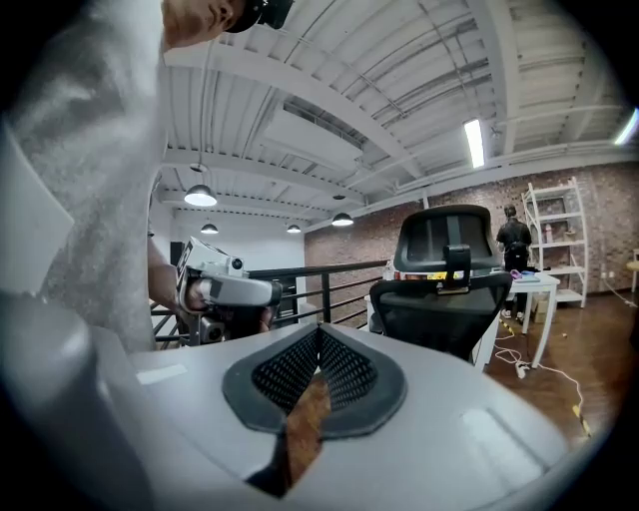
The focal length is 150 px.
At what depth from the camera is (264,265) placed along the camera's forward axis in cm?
578.7

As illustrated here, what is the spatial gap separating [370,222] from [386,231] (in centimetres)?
62.0

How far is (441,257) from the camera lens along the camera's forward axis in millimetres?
346

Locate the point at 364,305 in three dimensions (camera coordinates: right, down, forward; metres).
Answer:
(1.361, 1.688, 4.485)

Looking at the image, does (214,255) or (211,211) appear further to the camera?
(211,211)

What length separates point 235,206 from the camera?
3.902 meters

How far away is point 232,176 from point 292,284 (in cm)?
539.6

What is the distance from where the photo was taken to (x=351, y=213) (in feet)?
15.641

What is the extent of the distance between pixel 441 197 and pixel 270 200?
4.670 m

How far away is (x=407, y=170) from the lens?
96.80 inches

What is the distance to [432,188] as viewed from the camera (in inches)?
110.68

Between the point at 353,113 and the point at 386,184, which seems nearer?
the point at 353,113

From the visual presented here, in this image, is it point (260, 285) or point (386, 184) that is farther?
point (386, 184)

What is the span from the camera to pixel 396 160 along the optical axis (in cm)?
221.9

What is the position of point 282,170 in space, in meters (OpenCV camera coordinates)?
(-0.805, -1.677, 2.819)

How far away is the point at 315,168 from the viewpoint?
115.44 inches

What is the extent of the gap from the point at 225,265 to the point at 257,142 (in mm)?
2709
